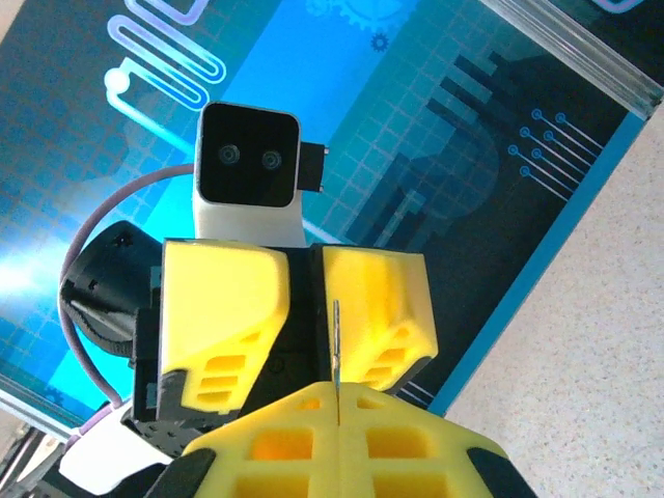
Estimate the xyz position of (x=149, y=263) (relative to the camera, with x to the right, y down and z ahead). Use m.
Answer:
(-0.104, 0.006, 0.229)

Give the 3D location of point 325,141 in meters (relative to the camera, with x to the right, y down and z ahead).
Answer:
(-0.014, -0.192, 0.700)

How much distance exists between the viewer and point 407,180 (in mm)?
711

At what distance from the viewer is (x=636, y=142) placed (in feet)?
2.057

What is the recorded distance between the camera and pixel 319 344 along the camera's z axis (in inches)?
6.45

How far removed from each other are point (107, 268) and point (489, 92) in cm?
68.7

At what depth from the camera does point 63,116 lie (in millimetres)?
681

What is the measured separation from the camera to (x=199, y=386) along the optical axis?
0.110 m

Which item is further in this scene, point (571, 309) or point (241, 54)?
point (241, 54)

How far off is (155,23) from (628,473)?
86.6cm

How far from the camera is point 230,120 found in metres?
0.171

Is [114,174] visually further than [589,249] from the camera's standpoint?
Yes

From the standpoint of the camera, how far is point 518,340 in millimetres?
607

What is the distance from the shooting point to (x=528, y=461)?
462 millimetres

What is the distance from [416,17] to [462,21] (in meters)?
0.079

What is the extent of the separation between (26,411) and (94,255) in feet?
2.308

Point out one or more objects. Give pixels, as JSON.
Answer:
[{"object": "key", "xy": [336, 348]}]

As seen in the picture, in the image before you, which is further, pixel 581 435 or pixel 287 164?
pixel 581 435
